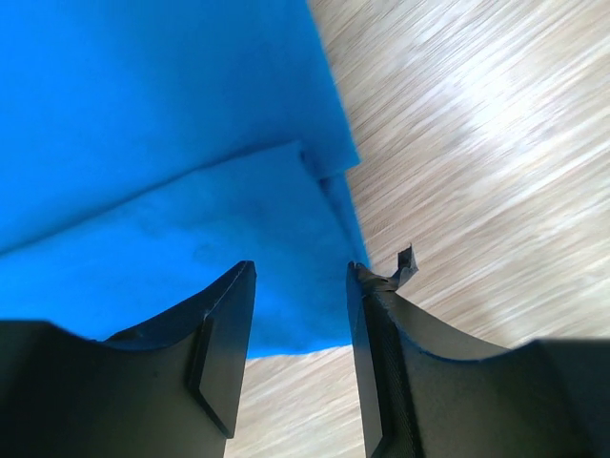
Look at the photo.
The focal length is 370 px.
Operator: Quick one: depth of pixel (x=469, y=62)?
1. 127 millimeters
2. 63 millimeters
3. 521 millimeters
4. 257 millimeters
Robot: 1. 127 millimeters
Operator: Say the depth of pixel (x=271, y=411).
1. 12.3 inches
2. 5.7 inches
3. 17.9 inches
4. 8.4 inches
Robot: 4. 8.4 inches
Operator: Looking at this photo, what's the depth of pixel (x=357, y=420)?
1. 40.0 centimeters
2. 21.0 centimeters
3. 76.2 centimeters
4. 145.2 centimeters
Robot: 2. 21.0 centimeters
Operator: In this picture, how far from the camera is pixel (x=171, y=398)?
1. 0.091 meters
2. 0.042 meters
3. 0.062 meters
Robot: 3. 0.062 meters
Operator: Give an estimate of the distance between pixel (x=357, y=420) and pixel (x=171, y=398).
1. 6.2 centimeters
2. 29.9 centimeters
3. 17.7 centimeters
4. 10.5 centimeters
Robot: 3. 17.7 centimeters
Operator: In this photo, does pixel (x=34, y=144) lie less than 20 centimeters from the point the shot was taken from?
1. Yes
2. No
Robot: 1. Yes
